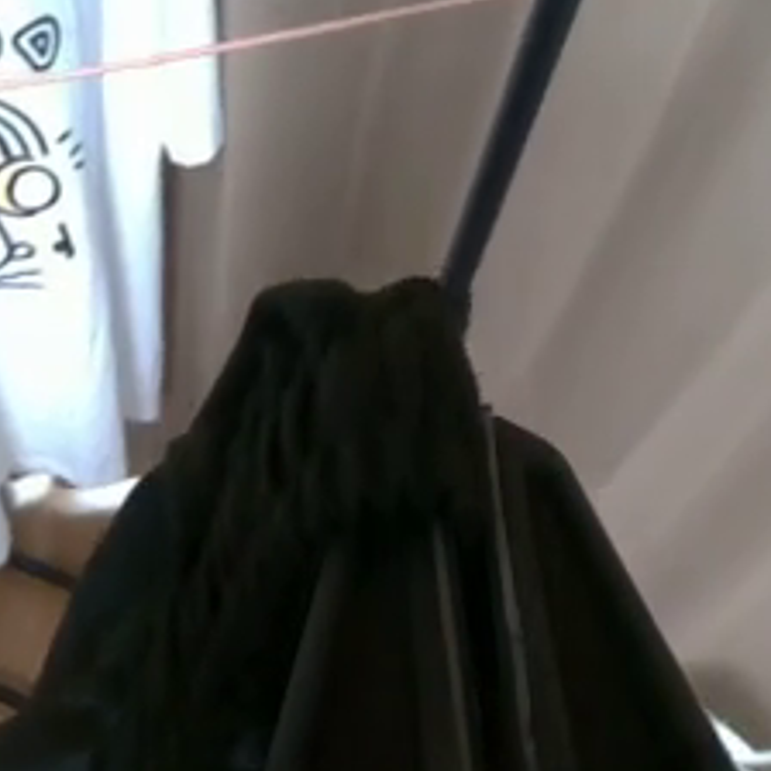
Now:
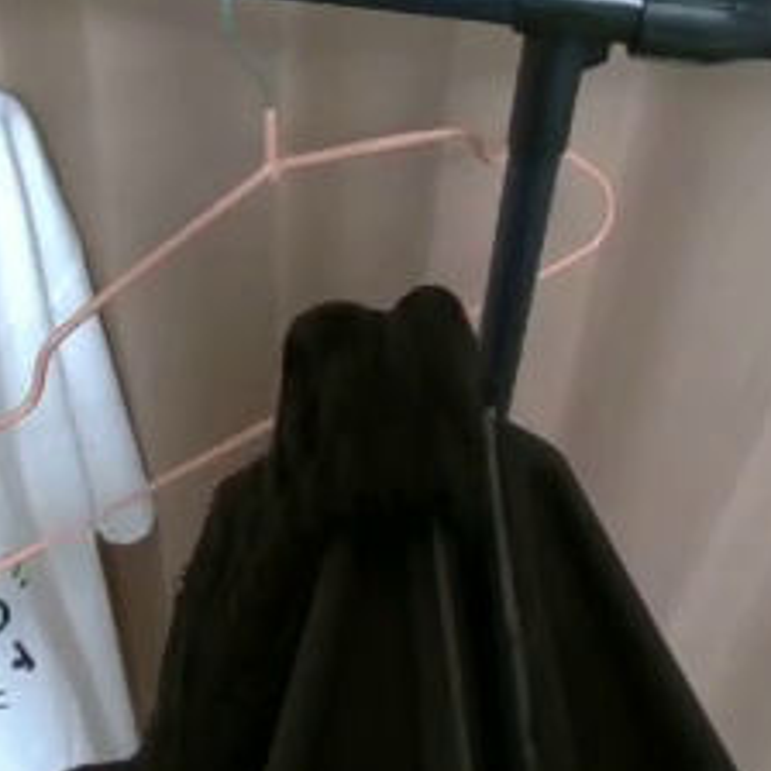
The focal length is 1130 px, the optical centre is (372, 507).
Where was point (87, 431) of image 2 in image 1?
[173, 33]
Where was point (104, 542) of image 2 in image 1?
[169, 159]
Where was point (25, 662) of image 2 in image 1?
[66, 248]
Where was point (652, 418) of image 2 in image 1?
[721, 174]
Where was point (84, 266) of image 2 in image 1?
out of view
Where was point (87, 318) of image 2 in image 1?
out of view
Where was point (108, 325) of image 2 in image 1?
out of view
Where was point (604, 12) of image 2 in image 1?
out of view
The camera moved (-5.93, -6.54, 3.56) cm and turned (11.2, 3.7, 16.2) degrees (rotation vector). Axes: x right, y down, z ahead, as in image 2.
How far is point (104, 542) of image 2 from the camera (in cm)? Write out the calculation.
Match in image 1: (169, 159)
Lens distortion: small
Corrected for the turn = (169, 159) rotated by (-11.2, -3.7, -16.2) degrees = (44, 462)
Parallax in y = 462 - 542 = -80 px
Pixels from centre = 462 - 507 = -45 px
Depth = (focal length * move down - pixels from centre * move ahead) / parallax = (1130 * (-6.54) - (-45) * 3.56) / (-80) = (-7390.2 - (-160.2)) / (-80) = -7230 / (-80) = 90.4 cm
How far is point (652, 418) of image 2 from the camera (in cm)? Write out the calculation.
Match in image 1: (721, 174)
Lens distortion: small
Corrected for the turn = (721, 174) rotated by (-11.2, -3.7, -16.2) degrees = (560, 336)
Parallax in x = 560 - 652 = -92 px
Pixels from centre = 560 - 372 = 188 px
Depth = (focal length * move right - pixels from centre * move ahead) / parallax = (1130 * (-5.93) - 188 * 3.56) / (-92) = (-6700.9 - 669.28) / (-92) = -7370.18 / (-92) = 80.1 cm
